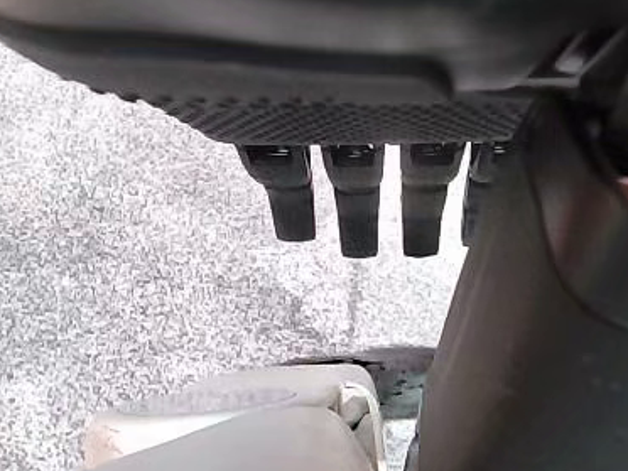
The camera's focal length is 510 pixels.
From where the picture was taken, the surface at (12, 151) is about 0.597 m away.
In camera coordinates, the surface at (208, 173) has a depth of 0.557 m.
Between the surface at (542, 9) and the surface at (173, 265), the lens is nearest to the surface at (542, 9).
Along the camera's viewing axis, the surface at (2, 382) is 0.519 m out.
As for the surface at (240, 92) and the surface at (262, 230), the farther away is the surface at (262, 230).
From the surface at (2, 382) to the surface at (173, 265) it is 0.189 m.
